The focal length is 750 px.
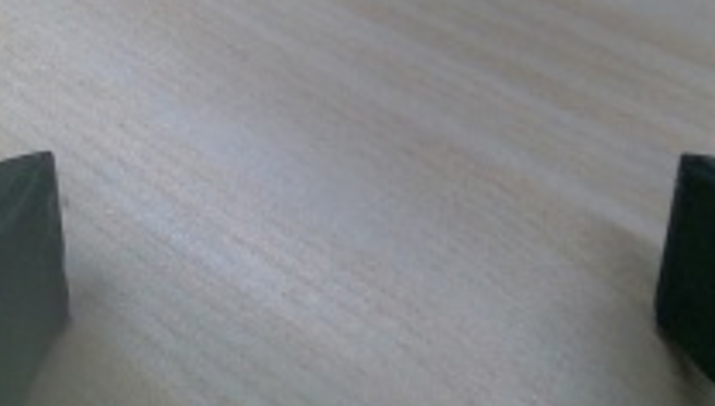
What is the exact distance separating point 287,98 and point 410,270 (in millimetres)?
33

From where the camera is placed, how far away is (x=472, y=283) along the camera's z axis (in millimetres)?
107

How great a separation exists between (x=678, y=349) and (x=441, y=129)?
4.4cm

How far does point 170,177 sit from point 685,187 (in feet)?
0.23

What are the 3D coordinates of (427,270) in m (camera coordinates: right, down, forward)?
(0.010, 0.009, 0.107)

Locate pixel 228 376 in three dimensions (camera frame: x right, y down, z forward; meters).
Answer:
(-0.017, 0.023, 0.099)

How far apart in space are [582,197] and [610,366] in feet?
0.08

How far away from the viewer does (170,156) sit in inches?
4.40

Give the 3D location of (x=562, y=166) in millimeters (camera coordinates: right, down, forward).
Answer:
(30, -6, 115)

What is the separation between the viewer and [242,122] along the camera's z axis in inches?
4.52

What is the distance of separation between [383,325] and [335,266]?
0.01 m

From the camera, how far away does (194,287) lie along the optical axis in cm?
10.4

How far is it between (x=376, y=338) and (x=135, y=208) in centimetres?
3.9

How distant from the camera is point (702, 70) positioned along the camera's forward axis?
4.89 inches

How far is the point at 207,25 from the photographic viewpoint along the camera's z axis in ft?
0.40

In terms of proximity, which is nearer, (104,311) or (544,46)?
(104,311)

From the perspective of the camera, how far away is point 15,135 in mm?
111

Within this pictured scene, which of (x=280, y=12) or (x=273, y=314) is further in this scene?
(x=280, y=12)

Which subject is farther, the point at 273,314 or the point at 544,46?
the point at 544,46

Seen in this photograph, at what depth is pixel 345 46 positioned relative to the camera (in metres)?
0.12

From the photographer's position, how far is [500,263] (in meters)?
0.11
